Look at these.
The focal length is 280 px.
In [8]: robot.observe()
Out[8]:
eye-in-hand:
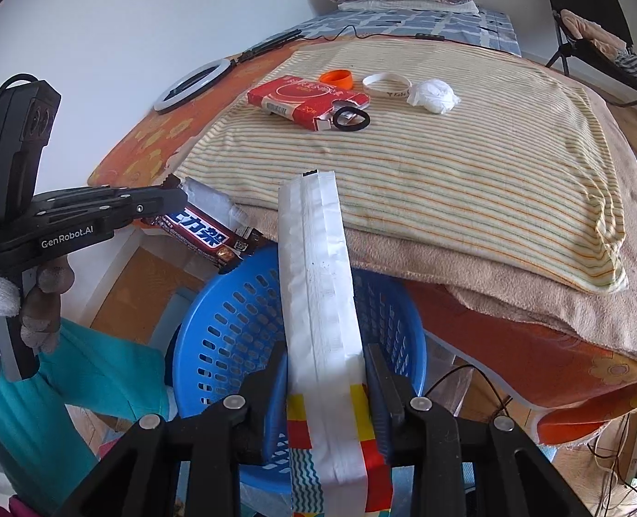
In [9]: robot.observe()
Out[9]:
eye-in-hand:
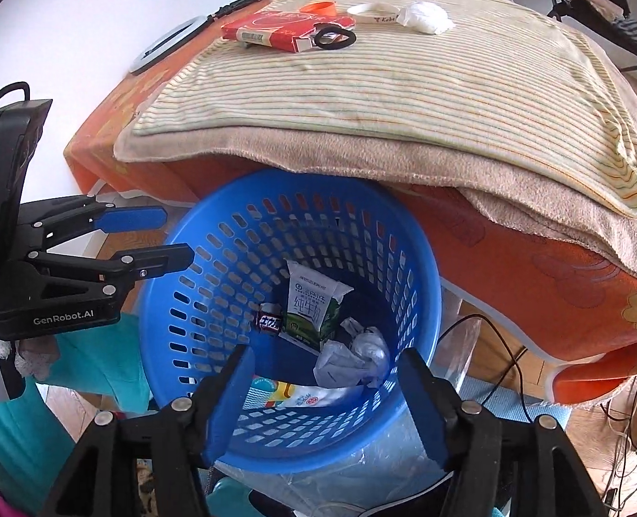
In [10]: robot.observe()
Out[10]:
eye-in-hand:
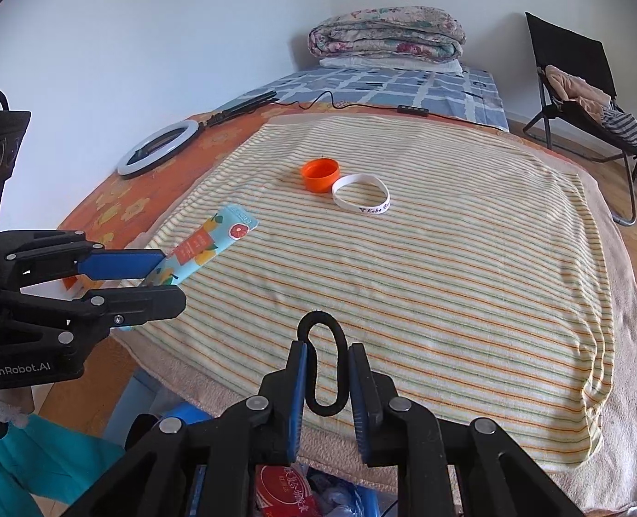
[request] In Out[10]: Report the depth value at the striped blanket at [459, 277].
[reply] approx. 23.0 cm
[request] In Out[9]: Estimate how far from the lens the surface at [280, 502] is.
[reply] approx. 31.9 cm
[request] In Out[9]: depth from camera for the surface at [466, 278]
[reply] approx. 24.3 cm
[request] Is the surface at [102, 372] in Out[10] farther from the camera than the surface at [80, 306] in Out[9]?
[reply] yes
